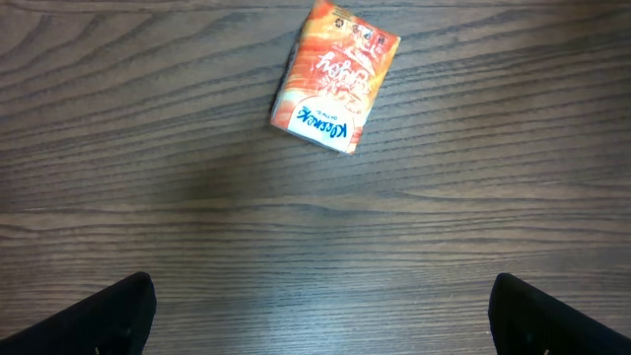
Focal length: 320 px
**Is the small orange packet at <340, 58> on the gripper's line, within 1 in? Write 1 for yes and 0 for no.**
0

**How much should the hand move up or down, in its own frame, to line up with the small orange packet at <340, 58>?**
2.1 in up

